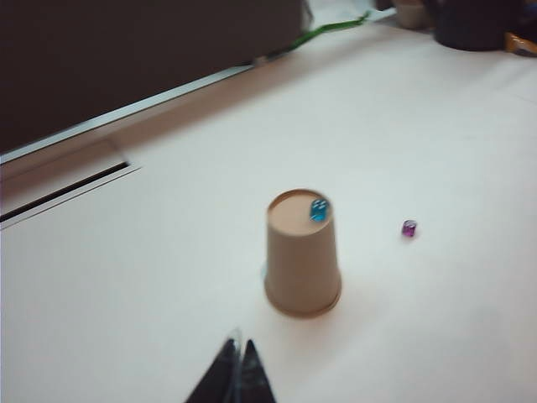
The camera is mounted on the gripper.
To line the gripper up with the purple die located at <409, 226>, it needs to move 14.0 centimeters to the right.
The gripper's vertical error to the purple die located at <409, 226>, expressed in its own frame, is 12.7 centimeters down.
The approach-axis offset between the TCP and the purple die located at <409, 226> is 26.0 centimeters.
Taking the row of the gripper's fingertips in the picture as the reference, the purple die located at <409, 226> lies above it.
